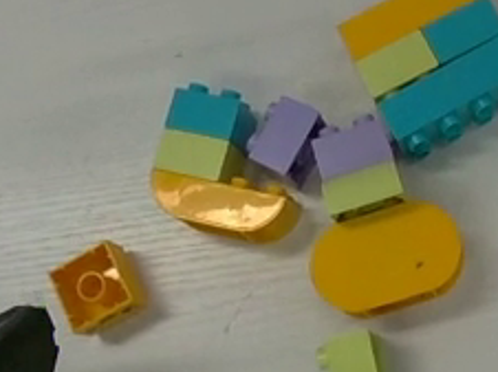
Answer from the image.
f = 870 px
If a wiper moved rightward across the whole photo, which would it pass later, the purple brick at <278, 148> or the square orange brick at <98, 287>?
the purple brick
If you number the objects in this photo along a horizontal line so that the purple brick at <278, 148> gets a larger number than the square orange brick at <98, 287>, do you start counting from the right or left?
left
